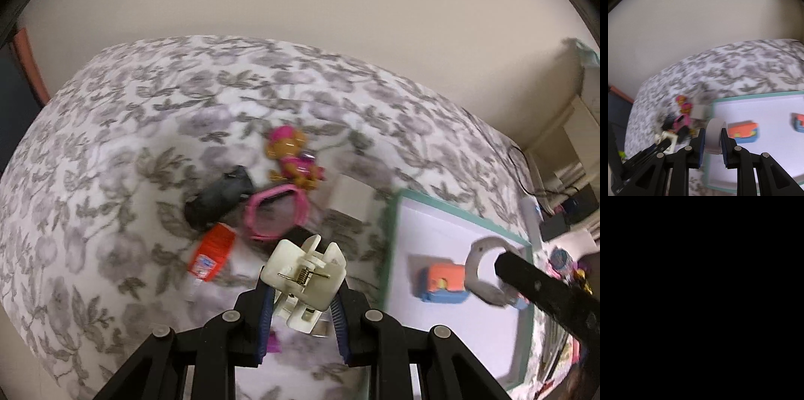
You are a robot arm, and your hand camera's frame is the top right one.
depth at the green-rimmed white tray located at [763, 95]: 0.197 meters
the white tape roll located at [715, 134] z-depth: 0.107 meters
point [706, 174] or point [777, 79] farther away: point [777, 79]
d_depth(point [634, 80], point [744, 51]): 0.473 meters
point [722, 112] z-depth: 0.254 meters
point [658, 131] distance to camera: 0.348 meters
